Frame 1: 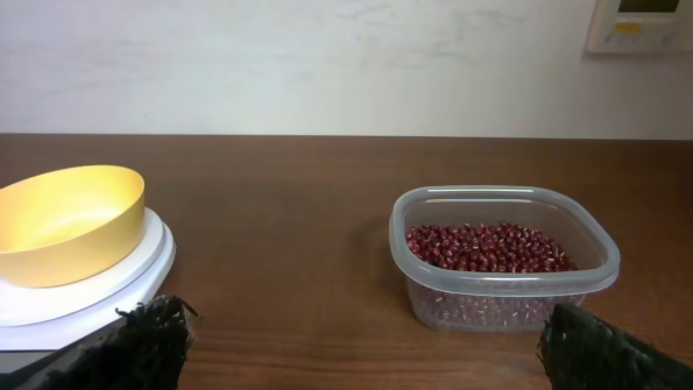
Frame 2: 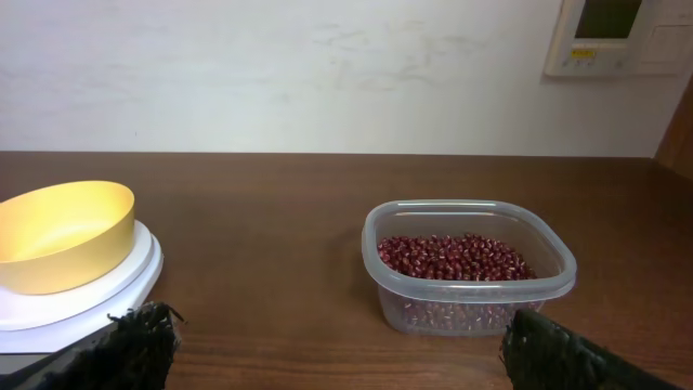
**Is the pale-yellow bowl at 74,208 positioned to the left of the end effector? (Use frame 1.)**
yes

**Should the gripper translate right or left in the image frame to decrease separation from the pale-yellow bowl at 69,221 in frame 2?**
left

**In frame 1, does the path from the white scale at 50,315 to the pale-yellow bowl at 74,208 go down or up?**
up

